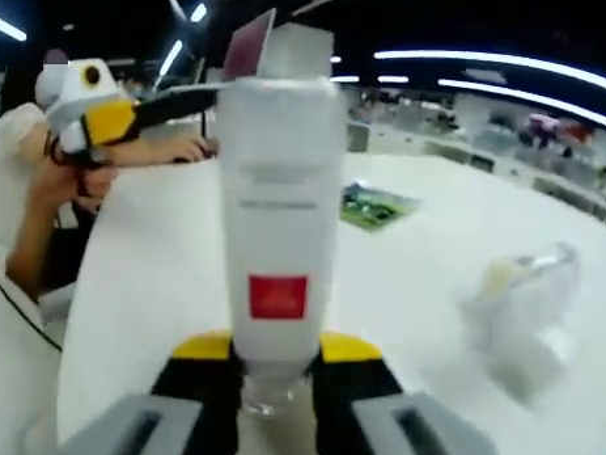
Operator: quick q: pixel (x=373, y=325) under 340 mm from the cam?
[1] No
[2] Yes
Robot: 2
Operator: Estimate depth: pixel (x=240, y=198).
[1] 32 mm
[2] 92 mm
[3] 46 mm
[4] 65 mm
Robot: 4
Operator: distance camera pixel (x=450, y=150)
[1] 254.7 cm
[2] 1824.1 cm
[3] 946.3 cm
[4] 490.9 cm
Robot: 1
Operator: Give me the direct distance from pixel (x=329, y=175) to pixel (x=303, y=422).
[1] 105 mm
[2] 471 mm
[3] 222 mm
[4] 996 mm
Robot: 1
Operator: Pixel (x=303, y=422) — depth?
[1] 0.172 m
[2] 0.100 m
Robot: 2
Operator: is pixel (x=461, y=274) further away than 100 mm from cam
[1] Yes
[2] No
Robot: 1
